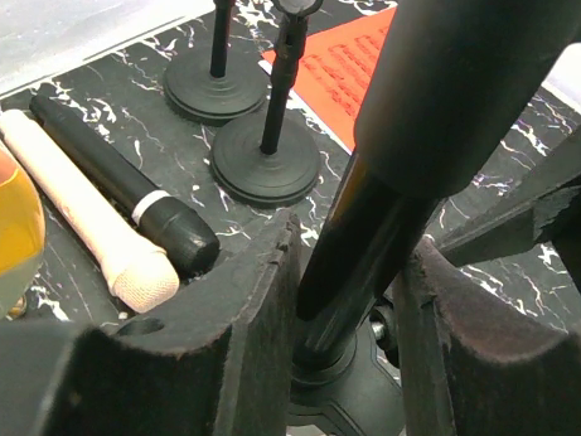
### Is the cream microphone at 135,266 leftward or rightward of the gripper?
Left

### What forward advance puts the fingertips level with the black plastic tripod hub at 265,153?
10.7 inches

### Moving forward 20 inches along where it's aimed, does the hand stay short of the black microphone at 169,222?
No

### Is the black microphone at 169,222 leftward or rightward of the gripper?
Left

